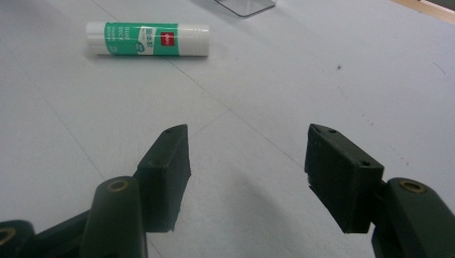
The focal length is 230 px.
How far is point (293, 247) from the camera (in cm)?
12.2
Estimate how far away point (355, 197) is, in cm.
6.9
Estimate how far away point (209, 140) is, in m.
0.157
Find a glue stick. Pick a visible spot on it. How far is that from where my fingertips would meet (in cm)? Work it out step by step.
Where the fingertips would meet: pixel (245, 142), depth ≈ 11.2 cm
Glue stick: pixel (114, 38), depth ≈ 18.2 cm
Ahead = object depth − fingertip depth = 18.2 − 11.2 = 7.0 cm
Right of the fingertips ≈ -9.7 cm
Down from the fingertips ≈ -7.8 cm
Total distance = √(ahead² + right² + down²) = √(7.0² + (-9.7)² + (-7.8)²) = 14.3 cm
